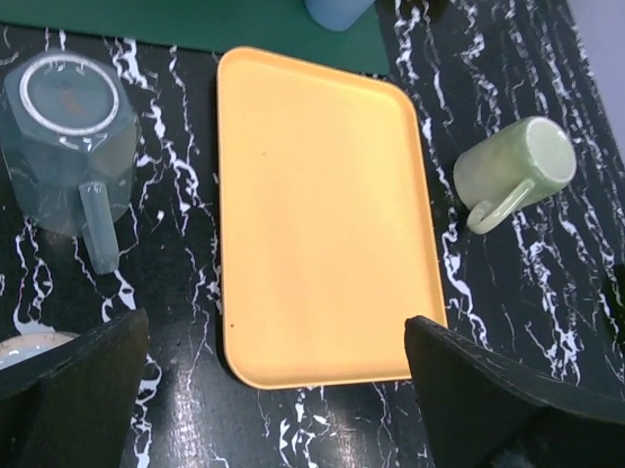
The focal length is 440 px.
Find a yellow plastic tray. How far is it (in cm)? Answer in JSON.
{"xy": [331, 261], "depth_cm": 39.7}
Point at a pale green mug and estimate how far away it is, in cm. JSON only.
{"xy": [521, 165], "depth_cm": 42.2}
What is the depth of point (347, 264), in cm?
40.3
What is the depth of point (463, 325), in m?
0.446
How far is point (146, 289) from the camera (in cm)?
32.7
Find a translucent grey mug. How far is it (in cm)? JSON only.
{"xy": [65, 124], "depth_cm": 22.2}
